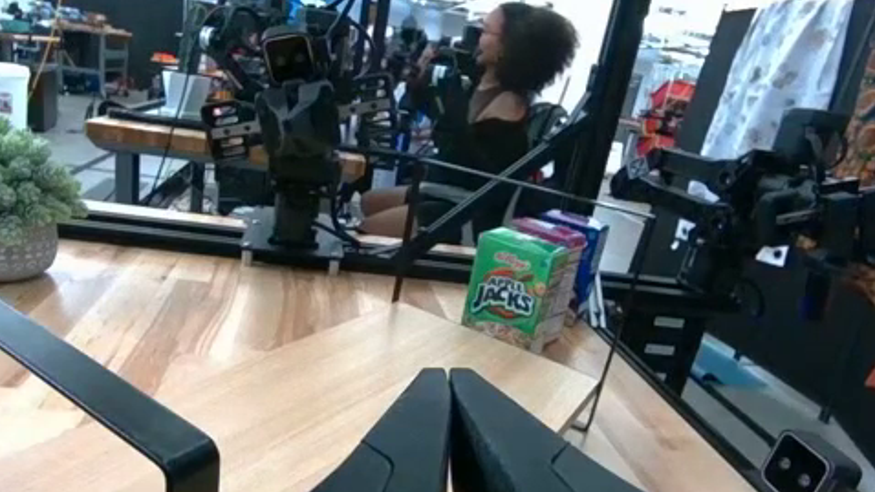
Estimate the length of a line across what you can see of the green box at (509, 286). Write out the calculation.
True size ~ 7.9 cm
Edge pixels: (471, 276), (554, 299)
Size in pixels = sqrt((554 - 471)**2 + (299 - 276)**2) = 86 px
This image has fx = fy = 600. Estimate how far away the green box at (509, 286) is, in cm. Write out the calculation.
Distance = focal length * true size / size in pixels = 600 * 7.9 / 86 = 55.1 cm
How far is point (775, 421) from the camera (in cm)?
252.0
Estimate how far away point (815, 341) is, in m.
2.622
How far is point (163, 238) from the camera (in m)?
0.739
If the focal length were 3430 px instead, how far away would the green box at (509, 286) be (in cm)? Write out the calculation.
Distance = focal length * true size / size in pixels = 3430 * 7.9 / 86 = 315.1 cm
